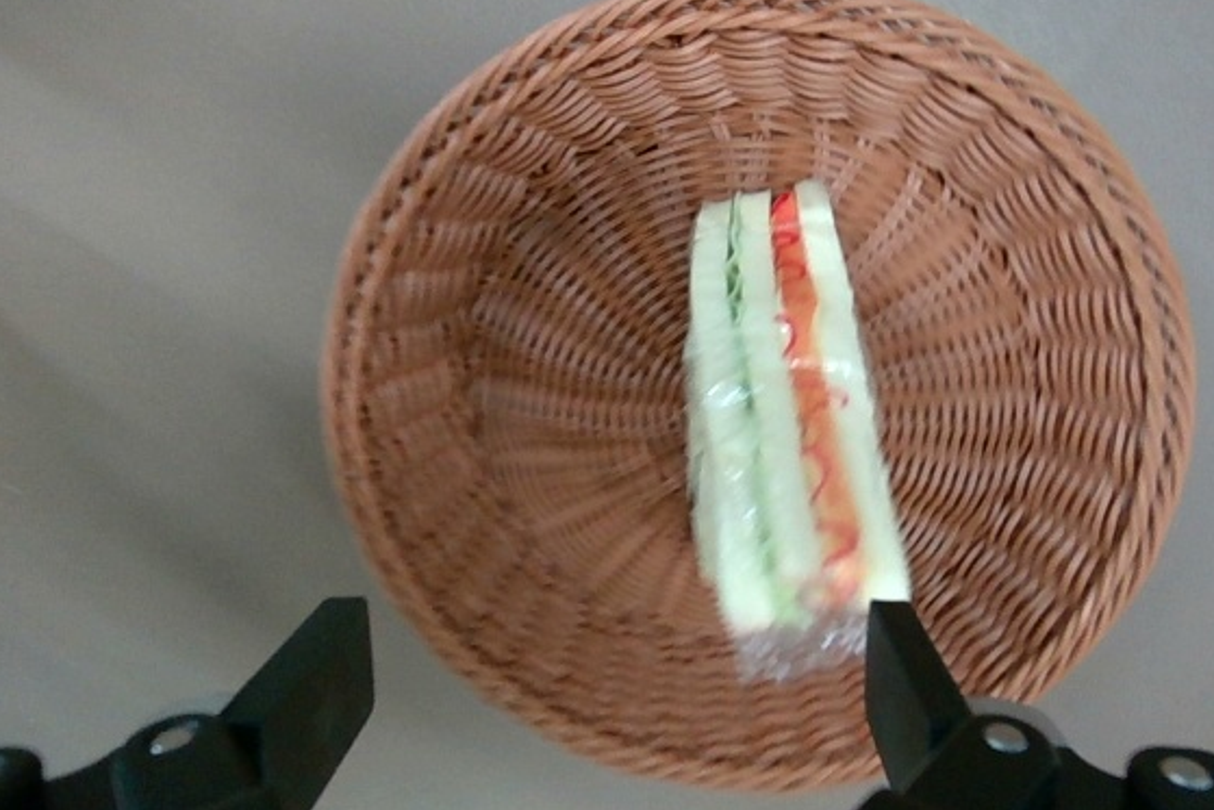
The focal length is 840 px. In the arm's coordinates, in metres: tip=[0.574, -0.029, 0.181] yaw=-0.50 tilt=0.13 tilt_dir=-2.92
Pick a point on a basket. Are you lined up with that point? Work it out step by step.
Basket: pixel (504, 418)
Spot straight below the gripper: (680, 427)
Offset right in the image ≈ -0.077 m
Offset up in the image ≈ -0.020 m
Image right, in the arm's axes = (cos(yaw), sin(yaw)) = (cos(-0.50), sin(-0.50)) = (0.878, -0.479)
Image up, in the arm's axes = (-sin(yaw), cos(yaw)) = (0.479, 0.878)
Move = offset right × image right + offset up × image up = -0.077 × (0.878, -0.479) + (-0.020) × (0.479, 0.878) = (-0.077, 0.019) m
Goal = tip + move = (0.574, -0.029) + (-0.077, 0.019) = (0.497, -0.010) m
Length of the move = √((-0.077)² + 0.019²) = 0.079 m
Lined up (within 0.02 m)? 0.079 ≥ 0.02, so no
